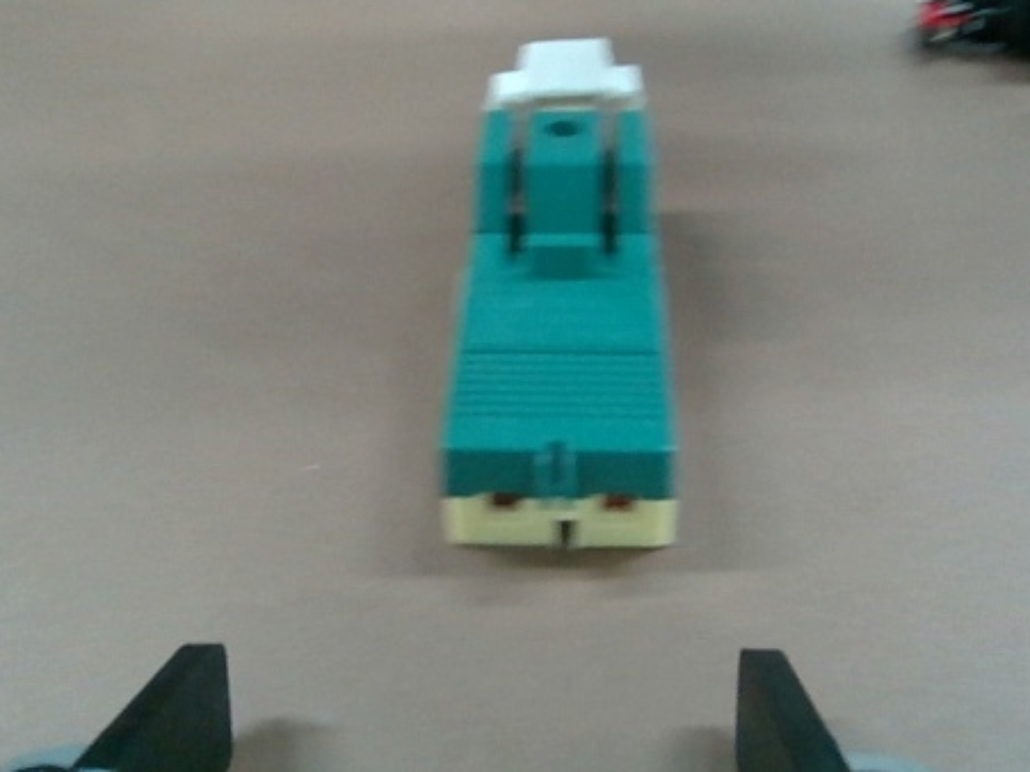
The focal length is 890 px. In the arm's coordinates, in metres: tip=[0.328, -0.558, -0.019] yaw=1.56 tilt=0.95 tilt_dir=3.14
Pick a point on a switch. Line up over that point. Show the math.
Switch: at (562, 346)
Spot straight below the gripper: (481, 700)
Error right in the picture ≈ 0.017 m
Error up in the picture ≈ 0.055 m
Picture right, in the arm's axes = (cos(yaw), sin(yaw)) = (cos(1.56), sin(1.56)) = (0.011, 1.000)
Picture up, in the arm's axes = (-sin(yaw), cos(yaw)) = (-1.000, 0.011)
Move = error right × picture right + error up × picture up = 0.017 × (0.011, 1.000) + 0.055 × (-1.000, 0.011) = (-0.055, 0.018) m
New position = tip + move = (0.328, -0.558) + (-0.055, 0.018) = (0.273, -0.540) m
Length of the move = √((-0.055)² + 0.018²) = 0.058 m
Already lined up (within 0.02 m)? 0.058 ≥ 0.02, so no
